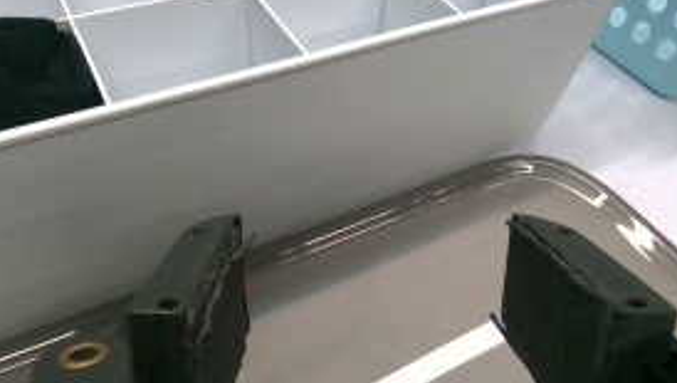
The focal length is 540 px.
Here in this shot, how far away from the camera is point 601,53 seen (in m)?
0.289

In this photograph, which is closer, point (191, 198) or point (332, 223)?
point (191, 198)

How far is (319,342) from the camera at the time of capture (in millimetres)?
164

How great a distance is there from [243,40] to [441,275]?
0.115 m

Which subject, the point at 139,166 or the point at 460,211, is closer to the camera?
the point at 139,166

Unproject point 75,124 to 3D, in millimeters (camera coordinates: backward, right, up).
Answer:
(-110, -54, 14)

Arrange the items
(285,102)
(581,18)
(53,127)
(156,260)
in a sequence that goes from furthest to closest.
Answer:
(581,18)
(156,260)
(285,102)
(53,127)

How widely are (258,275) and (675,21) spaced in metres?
0.218

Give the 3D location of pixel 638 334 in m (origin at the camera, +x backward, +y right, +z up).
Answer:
(-0.067, 0.038, -0.018)

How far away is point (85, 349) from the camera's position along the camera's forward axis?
62 mm

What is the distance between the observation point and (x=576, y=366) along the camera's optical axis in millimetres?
76

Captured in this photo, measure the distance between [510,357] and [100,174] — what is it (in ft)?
0.425

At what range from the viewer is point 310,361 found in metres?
0.160

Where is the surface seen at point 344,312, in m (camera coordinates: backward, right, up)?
(-0.172, 0.002, -0.039)

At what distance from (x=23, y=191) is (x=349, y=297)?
10.1 centimetres

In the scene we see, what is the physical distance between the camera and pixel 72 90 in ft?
0.490

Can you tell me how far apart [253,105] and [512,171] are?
127 mm

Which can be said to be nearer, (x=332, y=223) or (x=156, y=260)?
(x=156, y=260)

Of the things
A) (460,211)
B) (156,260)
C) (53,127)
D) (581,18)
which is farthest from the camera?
(460,211)

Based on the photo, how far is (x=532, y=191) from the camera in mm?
214

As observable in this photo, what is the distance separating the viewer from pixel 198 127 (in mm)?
128

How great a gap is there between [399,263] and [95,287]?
9.8 centimetres

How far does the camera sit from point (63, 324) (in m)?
0.155
